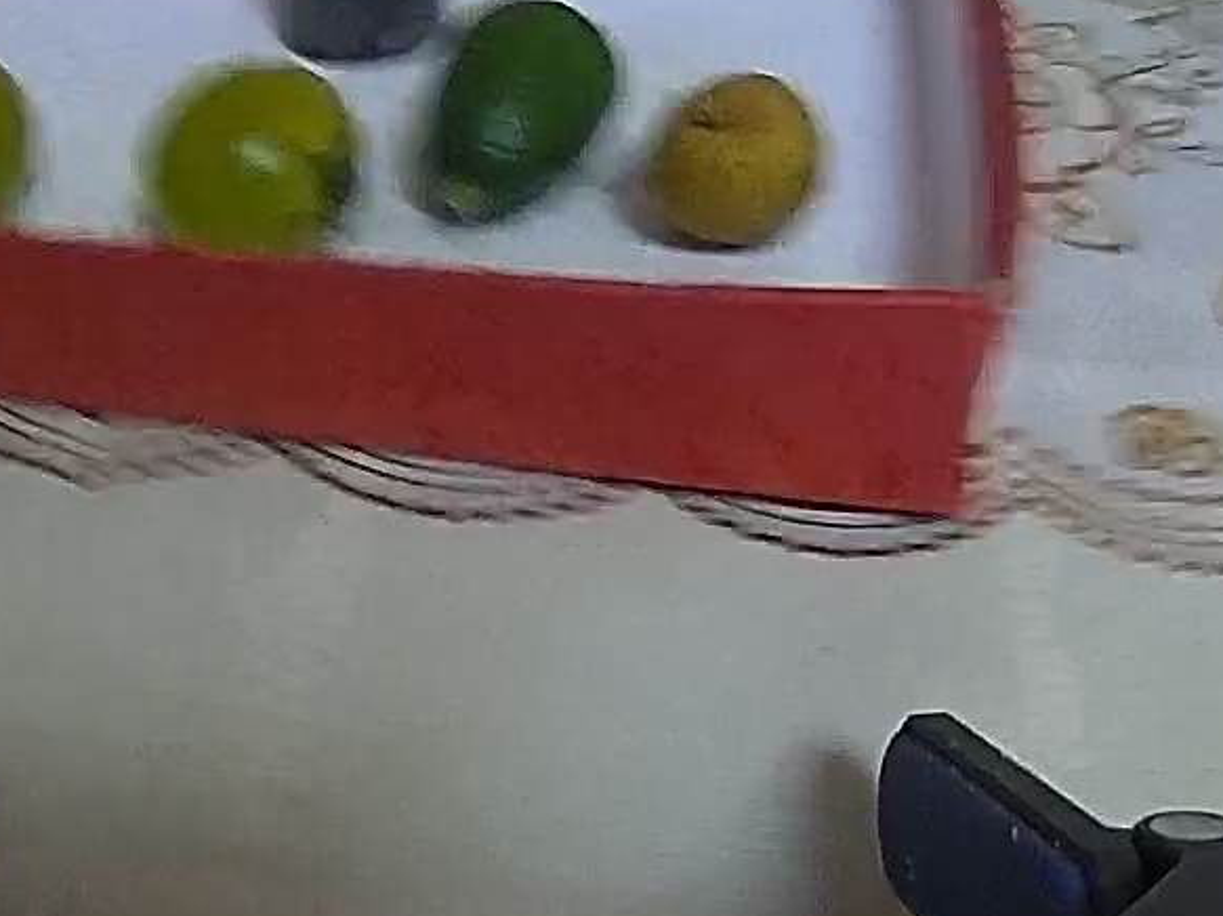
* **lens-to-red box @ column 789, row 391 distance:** 19.1 cm
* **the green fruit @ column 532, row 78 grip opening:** 2.6 cm
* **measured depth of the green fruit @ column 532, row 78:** 25.3 cm
